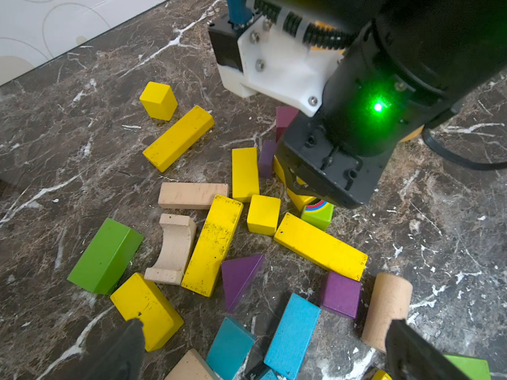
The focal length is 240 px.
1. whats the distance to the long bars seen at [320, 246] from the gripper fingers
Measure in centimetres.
15.8
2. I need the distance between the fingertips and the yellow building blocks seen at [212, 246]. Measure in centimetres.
15.2
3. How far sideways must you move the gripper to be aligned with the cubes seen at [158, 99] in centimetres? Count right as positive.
-13.2
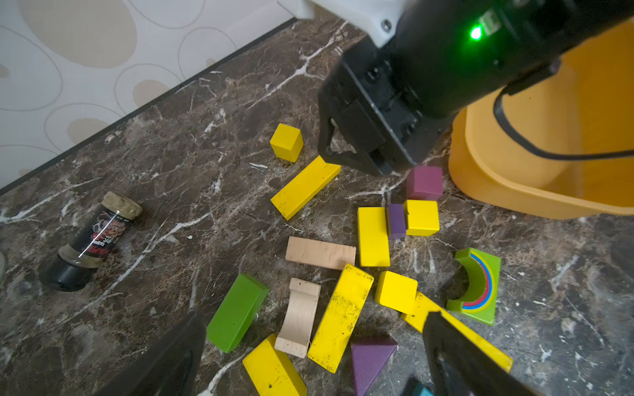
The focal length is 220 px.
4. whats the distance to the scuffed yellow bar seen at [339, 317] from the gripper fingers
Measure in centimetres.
13.2
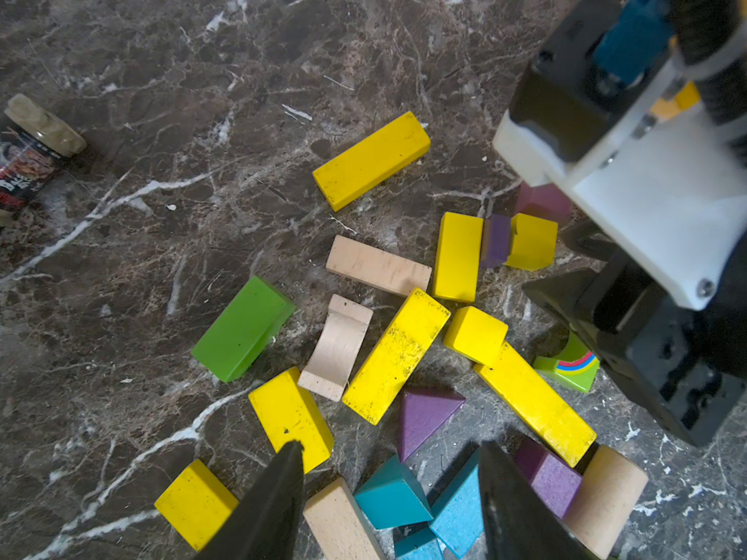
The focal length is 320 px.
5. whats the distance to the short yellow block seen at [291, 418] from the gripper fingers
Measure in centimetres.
12.5
